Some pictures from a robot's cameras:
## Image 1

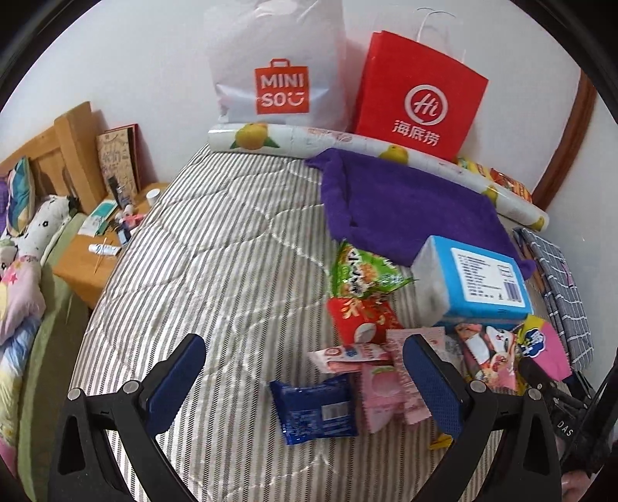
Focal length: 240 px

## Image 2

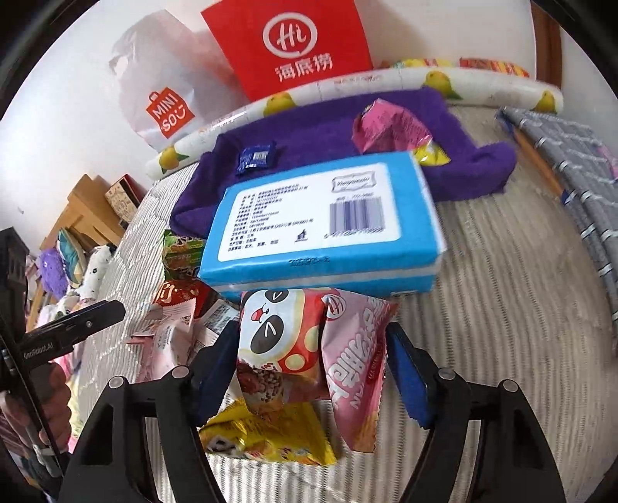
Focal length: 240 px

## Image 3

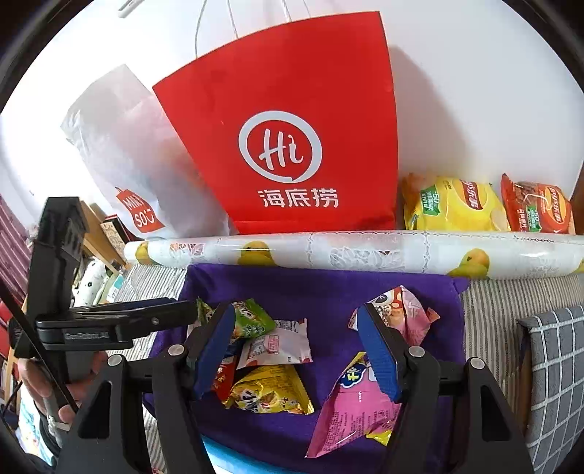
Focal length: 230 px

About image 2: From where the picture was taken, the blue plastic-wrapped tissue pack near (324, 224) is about five inches away.
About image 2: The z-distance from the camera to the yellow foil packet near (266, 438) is four inches.
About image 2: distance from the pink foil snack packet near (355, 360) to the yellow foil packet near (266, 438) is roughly three inches
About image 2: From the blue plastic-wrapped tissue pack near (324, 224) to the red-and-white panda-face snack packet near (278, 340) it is three inches.
